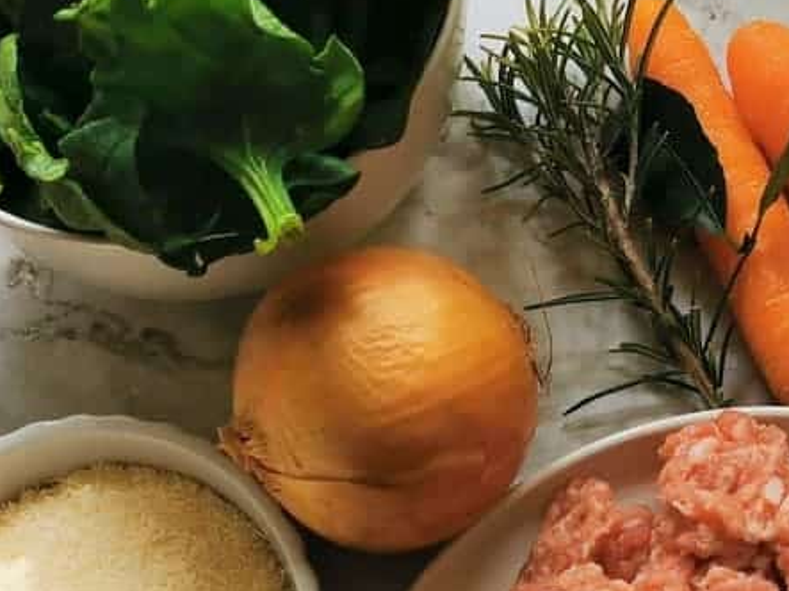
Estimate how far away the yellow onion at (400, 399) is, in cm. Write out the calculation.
Endpoints: (230, 399), (539, 399)
Actual span ≈ 7.0 cm
Span in the image = 539 − 230 = 309 px
Focal length ≈ 1690 px
Distance = focal length × actual span / span in the image = 1690 × 7.0 / 309 = 38.3 cm
